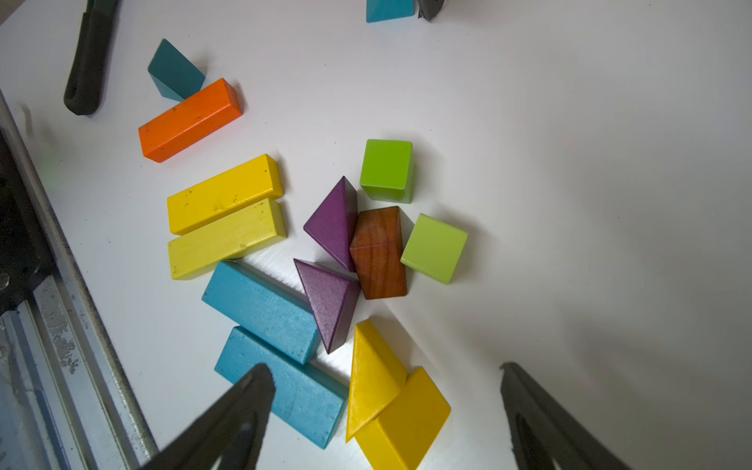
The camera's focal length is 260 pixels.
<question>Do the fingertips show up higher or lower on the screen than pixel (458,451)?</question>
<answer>The fingertips are higher in the shot.</answer>
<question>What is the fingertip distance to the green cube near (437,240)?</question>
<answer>Around 80 mm to the green cube near (437,240).</answer>
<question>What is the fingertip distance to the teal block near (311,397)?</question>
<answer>Around 93 mm to the teal block near (311,397).</answer>
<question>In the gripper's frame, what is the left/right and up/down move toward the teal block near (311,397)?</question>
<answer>Go 42 mm left and 72 mm down.</answer>
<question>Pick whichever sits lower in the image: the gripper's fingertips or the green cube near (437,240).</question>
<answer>In the image, the gripper's fingertips appear lower than the green cube near (437,240).</answer>
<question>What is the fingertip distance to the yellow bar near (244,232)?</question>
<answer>Around 149 mm to the yellow bar near (244,232).</answer>
